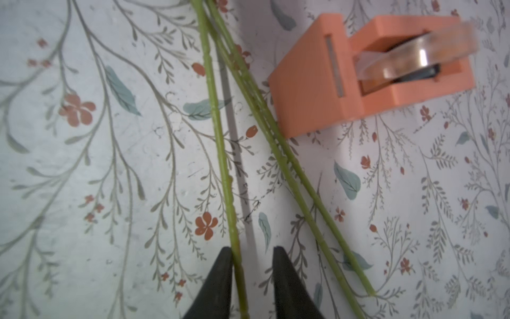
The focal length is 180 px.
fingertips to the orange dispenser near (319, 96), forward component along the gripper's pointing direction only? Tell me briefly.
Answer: About 2.5 centimeters along the axis.
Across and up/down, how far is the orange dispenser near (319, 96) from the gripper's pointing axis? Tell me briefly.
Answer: Shift 3.1 centimeters right and 7.4 centimeters up.
